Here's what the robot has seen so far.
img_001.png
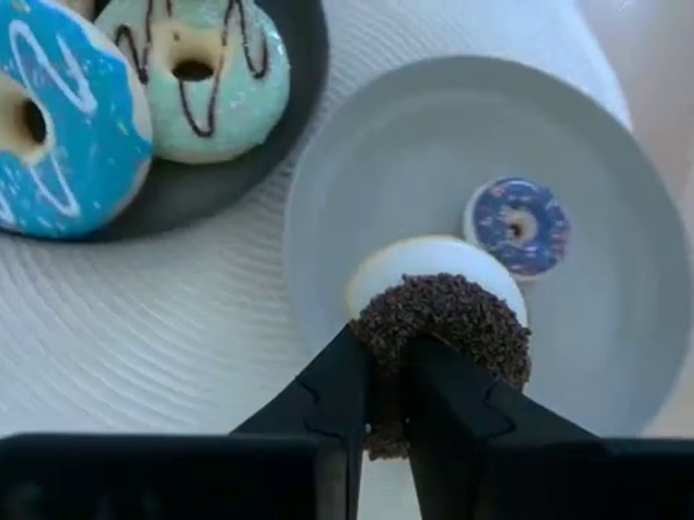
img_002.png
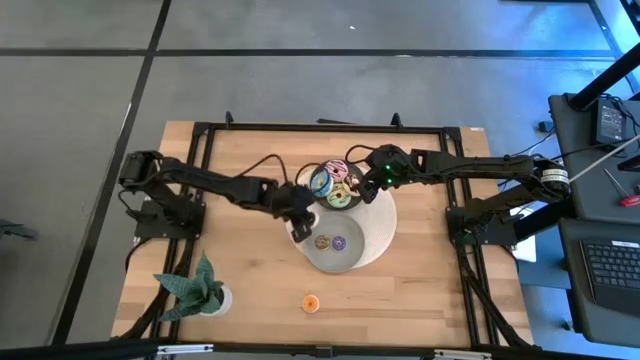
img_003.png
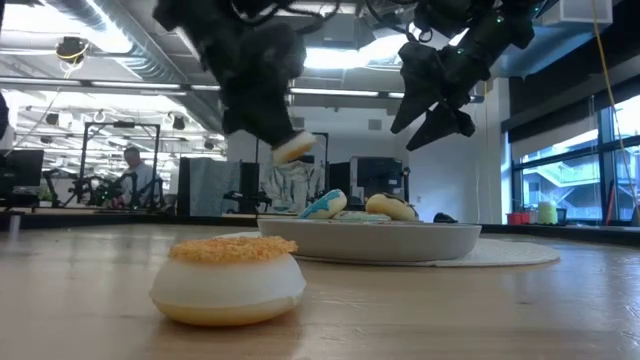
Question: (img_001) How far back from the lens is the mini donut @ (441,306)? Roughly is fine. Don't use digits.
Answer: Nine centimetres

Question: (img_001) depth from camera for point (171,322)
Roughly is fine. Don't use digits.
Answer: Nineteen centimetres

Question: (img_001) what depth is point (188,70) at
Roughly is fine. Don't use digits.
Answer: Twenty-one centimetres

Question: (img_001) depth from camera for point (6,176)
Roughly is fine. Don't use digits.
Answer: Sixteen centimetres

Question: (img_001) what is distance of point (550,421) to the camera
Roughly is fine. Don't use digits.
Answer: Six centimetres

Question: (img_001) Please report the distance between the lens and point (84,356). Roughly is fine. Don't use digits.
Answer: Eighteen centimetres

